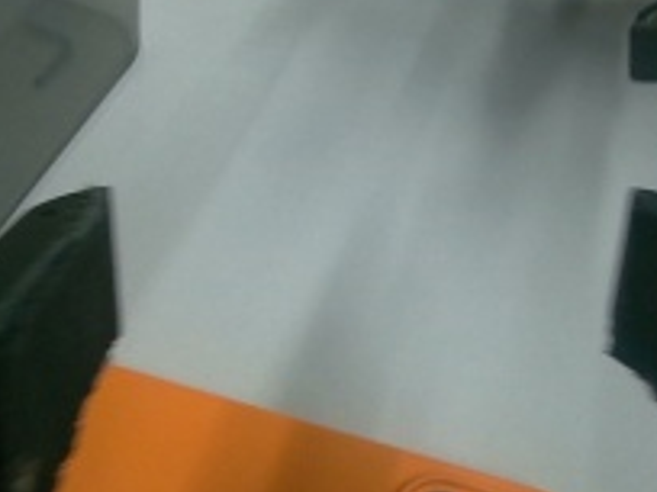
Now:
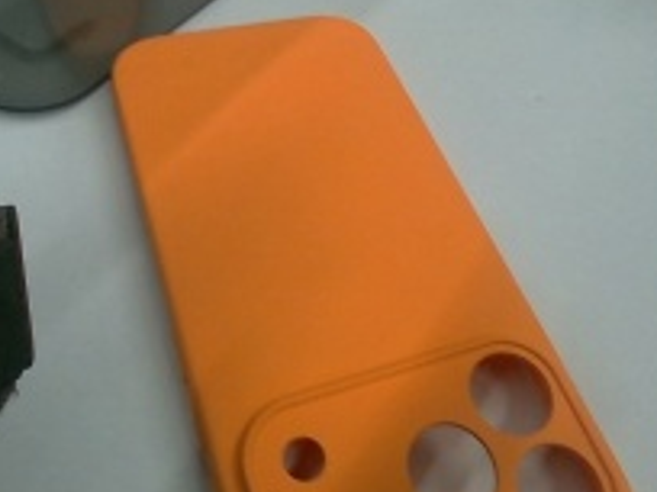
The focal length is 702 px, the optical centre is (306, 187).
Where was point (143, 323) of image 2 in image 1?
out of view
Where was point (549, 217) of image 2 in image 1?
out of view
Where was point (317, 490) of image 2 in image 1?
out of view
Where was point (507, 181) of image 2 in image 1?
out of view
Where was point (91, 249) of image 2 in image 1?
out of view
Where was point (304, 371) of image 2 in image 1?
out of view
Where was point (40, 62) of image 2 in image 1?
out of view
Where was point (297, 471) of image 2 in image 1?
out of view
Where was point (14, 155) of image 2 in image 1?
out of view
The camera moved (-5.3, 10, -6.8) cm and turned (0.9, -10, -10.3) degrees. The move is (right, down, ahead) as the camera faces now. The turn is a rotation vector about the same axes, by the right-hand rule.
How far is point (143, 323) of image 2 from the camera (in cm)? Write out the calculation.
Same point in image 1: out of view, so can't triangulate
Depth ≈ 15.5 cm
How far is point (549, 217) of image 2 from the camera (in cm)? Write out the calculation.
Same point in image 1: out of view, so can't triangulate
Depth ≈ 18.7 cm
